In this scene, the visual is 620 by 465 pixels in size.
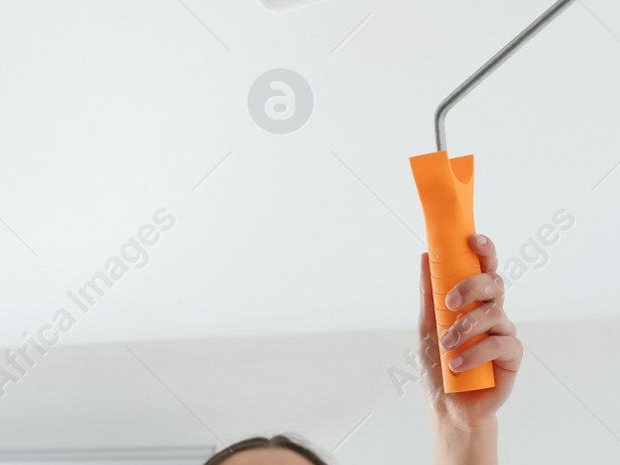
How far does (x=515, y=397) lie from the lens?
2.26 metres

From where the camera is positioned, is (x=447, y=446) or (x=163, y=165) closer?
(x=447, y=446)

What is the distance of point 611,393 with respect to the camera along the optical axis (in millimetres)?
2192

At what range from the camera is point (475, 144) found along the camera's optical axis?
1542 mm

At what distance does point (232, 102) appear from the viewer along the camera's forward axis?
1.48m

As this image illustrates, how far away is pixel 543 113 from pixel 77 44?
583 mm

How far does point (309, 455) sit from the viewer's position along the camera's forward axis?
55.5 inches

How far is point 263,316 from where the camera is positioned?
2384 mm

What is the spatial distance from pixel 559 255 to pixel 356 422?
26.0 inches

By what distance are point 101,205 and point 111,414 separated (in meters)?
0.87

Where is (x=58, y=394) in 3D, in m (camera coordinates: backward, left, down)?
(-2.65, 0.57, 0.37)

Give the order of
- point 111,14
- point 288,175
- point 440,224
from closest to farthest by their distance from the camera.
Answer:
point 440,224 < point 111,14 < point 288,175

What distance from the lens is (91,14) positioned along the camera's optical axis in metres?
1.34

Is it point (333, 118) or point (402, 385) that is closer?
point (333, 118)

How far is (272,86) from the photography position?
4.70ft

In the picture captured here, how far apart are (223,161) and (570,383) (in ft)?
3.16

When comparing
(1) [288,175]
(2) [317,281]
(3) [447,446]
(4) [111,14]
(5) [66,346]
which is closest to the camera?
(3) [447,446]

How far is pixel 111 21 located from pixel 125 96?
0.59 ft

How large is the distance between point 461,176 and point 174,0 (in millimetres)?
642

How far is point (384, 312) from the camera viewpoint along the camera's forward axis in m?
2.31

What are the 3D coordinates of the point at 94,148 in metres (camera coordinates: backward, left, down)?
(-1.67, 0.30, -0.12)

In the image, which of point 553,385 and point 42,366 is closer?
point 553,385

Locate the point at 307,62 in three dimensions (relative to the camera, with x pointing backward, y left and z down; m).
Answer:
(-1.37, 0.00, -0.20)
